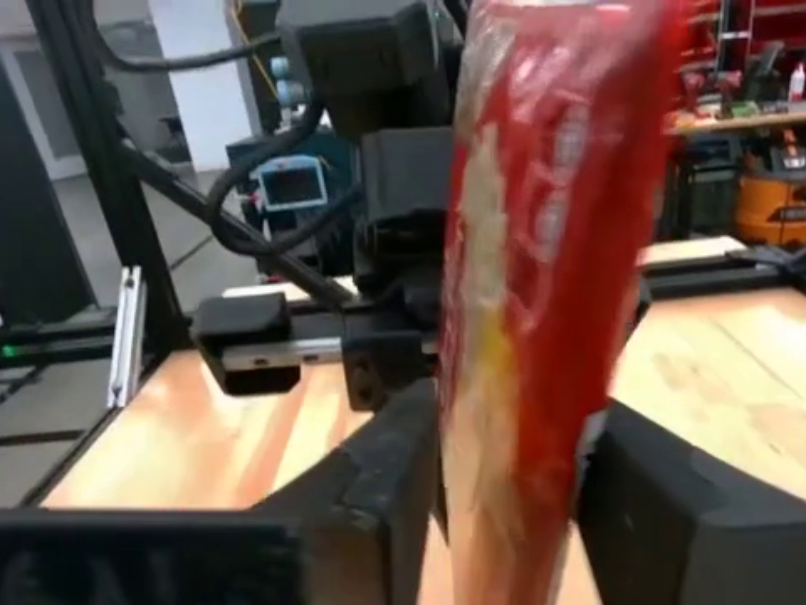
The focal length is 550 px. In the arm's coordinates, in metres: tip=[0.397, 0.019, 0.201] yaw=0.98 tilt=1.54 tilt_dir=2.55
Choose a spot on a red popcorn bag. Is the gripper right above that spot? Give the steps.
Red popcorn bag: at (566, 91)
Spot straight below the gripper: (492, 397)
Offset right in the image ~ 0.012 m
Offset up in the image ~ -0.025 m, ignoring height (the point only appears above the landing spot because of the viewpoint)
Image right, in the arm's axes = (cos(yaw), sin(yaw)) = (cos(0.98), sin(0.98)) = (0.557, 0.830)
Image up, in the arm's axes = (-sin(yaw), cos(yaw)) = (-0.830, 0.557)
Move = offset right * image right + offset up * image up = 0.012 * (0.557, 0.830) + (-0.025) * (-0.830, 0.557) = (0.027, -0.004) m
Goal = tip + move = (0.397, 0.019) + (0.027, -0.004) = (0.424, 0.015) m
Distance to move = sqrt(0.027**2 + (-0.004)**2) = 0.027 m
Lined up (within 0.02 m)? 0.027 >= 0.02, so no
